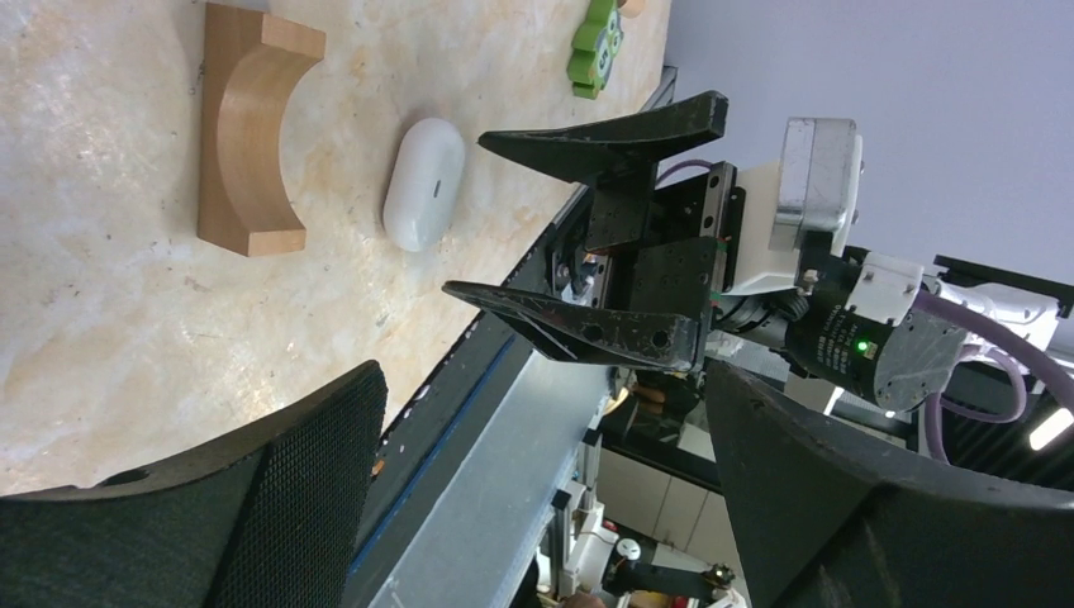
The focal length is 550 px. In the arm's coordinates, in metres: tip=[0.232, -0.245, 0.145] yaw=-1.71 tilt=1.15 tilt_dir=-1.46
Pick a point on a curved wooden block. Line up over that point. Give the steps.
Curved wooden block: at (262, 50)
Going straight down, the gripper lands at: (209, 263)
Error right in the image: about 0.026 m
Error up in the image: about 0.067 m
Image right, in the arm's axes = (cos(yaw), sin(yaw)) = (cos(-1.71), sin(-1.71)) = (-0.139, -0.990)
Image up, in the arm's axes = (-sin(yaw), cos(yaw)) = (0.990, -0.139)
Move = error right * image right + error up * image up = 0.026 * (-0.139, -0.990) + 0.067 * (0.990, -0.139) = (0.063, -0.035) m
Target = tip + move = (0.232, -0.245) + (0.063, -0.035) = (0.295, -0.280) m
Distance to move = sqrt(0.063^2 + (-0.035)^2) = 0.072 m
Lined up to begin with (within 0.02 m)? 0.072 >= 0.02, so no
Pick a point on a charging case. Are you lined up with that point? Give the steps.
Charging case: at (431, 161)
Going straight down, the gripper lands at: (209, 263)
Error right in the image: about 0.113 m
Error up in the image: about -0.001 m
Image right, in the arm's axes = (cos(yaw), sin(yaw)) = (cos(-1.71), sin(-1.71)) = (-0.139, -0.990)
Image up, in the arm's axes = (-sin(yaw), cos(yaw)) = (0.990, -0.139)
Move = error right * image right + error up * image up = 0.113 * (-0.139, -0.990) + (-0.001) * (0.990, -0.139) = (-0.017, -0.112) m
Target = tip + move = (0.232, -0.245) + (-0.017, -0.112) = (0.215, -0.357) m
Distance to move = sqrt((-0.017)^2 + (-0.112)^2) = 0.113 m
Lined up (within 0.02 m)? 0.113 >= 0.02, so no
